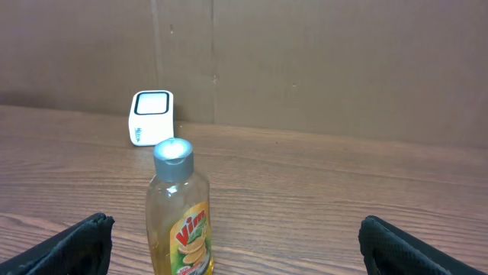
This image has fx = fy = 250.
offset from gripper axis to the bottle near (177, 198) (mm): 52 to the left, 56 down
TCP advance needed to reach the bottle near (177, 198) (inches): 3
